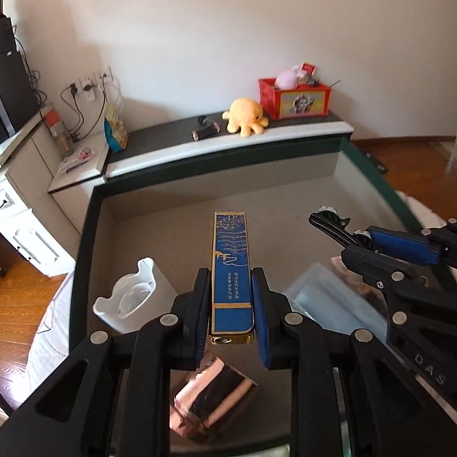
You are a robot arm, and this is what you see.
If this photo were rotated a quarter turn anticlockwise, which part would the storage box at [90, 231] end up in, top or bottom?
Answer: bottom
Turning the picture 90 degrees clockwise into portrait, which half would hold the storage box at [90, 231], the bottom or top?
Answer: top
